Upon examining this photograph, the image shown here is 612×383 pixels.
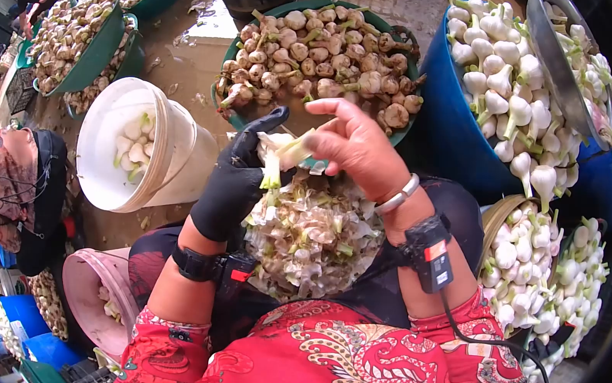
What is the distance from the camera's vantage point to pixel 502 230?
0.310m

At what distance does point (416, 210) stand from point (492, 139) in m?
0.337

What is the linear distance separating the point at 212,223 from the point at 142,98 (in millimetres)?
499

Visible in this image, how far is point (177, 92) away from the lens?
779mm

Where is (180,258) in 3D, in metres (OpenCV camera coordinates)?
(-0.145, 0.083, 0.242)

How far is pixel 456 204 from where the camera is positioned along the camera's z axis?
0.271 meters

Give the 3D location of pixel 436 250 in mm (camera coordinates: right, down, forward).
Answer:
(113, 53, 178)

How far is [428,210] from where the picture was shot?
0.719 ft

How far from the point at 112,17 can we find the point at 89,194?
672 millimetres

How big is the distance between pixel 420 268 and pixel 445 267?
0.082ft

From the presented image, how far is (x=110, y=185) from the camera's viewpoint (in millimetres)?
491

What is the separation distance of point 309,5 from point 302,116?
383mm

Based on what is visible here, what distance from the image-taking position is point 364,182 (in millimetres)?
223

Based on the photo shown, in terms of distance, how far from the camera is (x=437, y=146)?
53.4 cm

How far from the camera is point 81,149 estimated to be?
391 mm

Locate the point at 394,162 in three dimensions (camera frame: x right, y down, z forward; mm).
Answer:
(85, -26, 216)

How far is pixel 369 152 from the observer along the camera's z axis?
0.709ft
